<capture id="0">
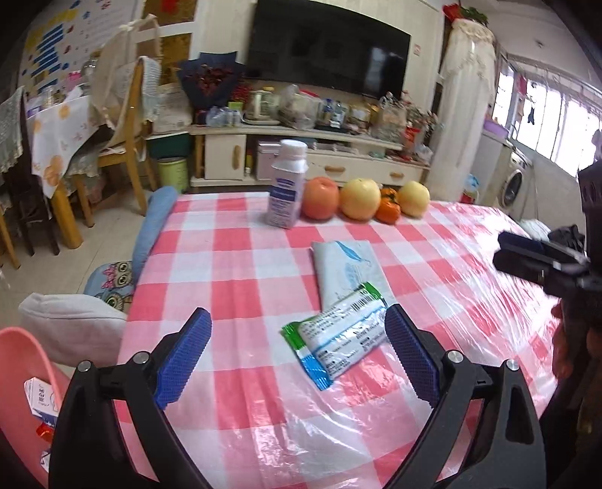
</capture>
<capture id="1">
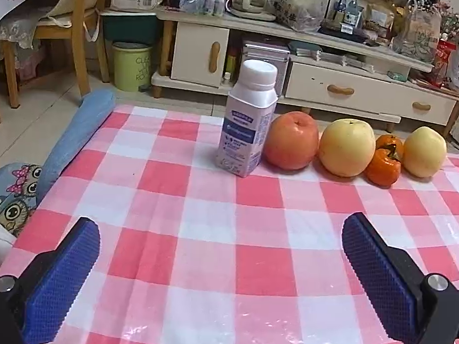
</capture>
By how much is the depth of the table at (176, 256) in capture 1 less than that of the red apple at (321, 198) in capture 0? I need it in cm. 12.0 centimeters
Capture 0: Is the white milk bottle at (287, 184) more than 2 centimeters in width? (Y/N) Y
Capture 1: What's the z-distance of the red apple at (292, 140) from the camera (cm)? 36.9 centimeters
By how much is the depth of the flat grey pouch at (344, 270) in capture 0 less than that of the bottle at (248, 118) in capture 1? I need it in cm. 4.6 centimeters
